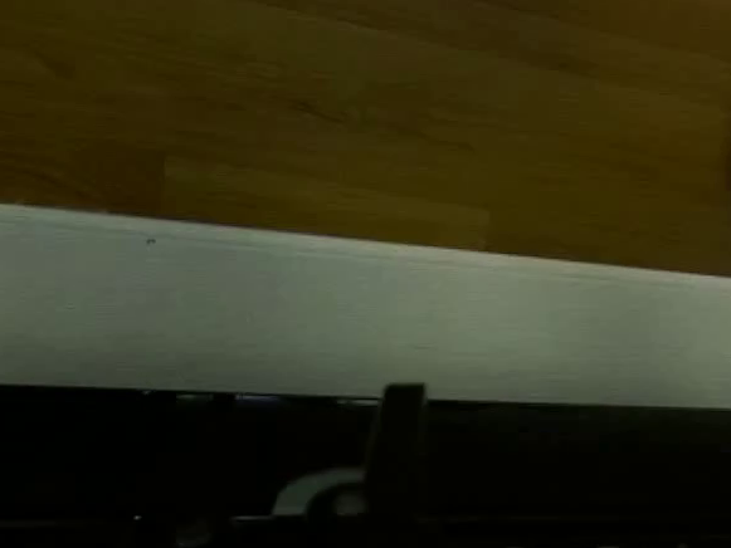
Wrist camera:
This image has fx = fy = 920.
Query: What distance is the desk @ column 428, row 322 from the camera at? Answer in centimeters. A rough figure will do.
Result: around 42cm
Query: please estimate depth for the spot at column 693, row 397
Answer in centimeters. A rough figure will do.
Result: around 44cm
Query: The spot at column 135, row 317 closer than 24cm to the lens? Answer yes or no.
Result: no
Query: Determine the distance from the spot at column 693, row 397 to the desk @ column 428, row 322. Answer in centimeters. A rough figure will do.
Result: around 14cm
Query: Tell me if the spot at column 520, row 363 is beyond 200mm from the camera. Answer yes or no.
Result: yes
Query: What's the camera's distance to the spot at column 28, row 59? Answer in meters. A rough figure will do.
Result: around 1.05m
